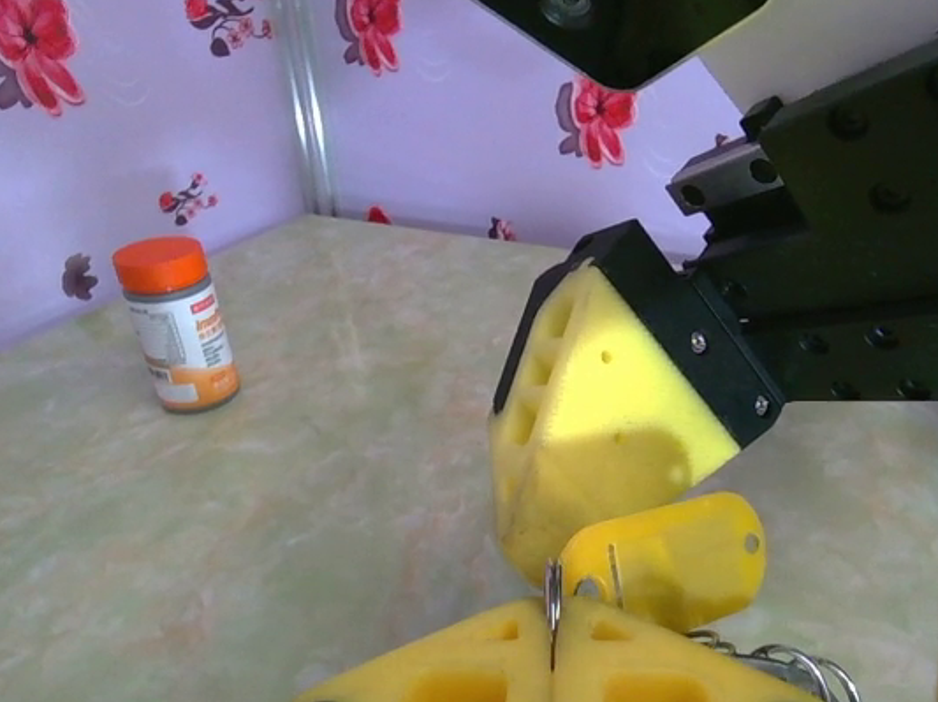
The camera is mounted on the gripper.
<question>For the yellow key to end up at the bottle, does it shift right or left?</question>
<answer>left</answer>
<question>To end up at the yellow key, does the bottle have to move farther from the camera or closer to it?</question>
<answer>closer</answer>
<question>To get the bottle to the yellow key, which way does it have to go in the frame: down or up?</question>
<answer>down</answer>
